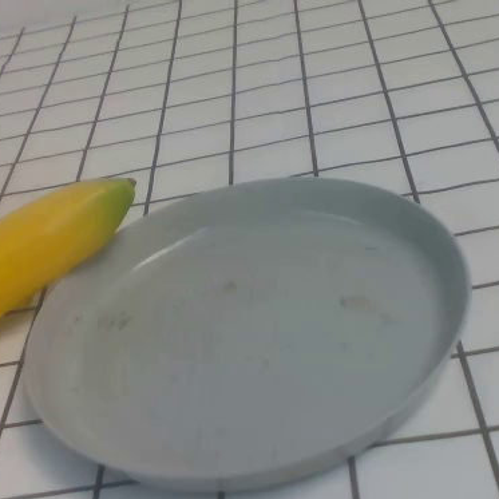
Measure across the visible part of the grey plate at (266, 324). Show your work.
Actual size ≈ 17.8 cm
Edges: (27, 388), (468, 284)
Apparent size = sqrt((468 - 27)^2 + (388 - 284)^2) = 453 px
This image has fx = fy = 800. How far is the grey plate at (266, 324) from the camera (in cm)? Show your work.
Depth = focal length * actual size / apparent size = 800 * 17.8 / 453 = 31.4 cm
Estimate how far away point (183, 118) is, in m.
0.515
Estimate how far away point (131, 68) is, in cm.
59.2
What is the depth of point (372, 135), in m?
0.453
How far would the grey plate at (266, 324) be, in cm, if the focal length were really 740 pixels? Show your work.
Depth = focal length * actual size / apparent size = 740 * 17.8 / 453 = 29.1 cm
